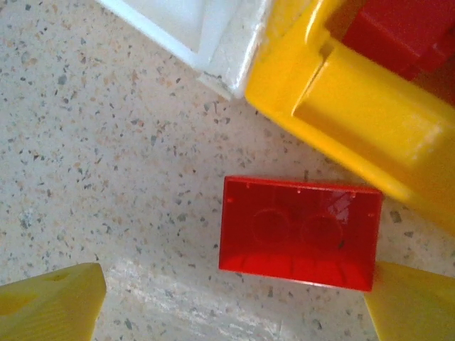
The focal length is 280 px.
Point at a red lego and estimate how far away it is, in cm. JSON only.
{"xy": [407, 35], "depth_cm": 6.4}
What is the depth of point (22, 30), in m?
0.132
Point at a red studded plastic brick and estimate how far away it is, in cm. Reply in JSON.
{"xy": [297, 231], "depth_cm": 8.8}
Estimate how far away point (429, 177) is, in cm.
6.5
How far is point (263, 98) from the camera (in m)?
0.072
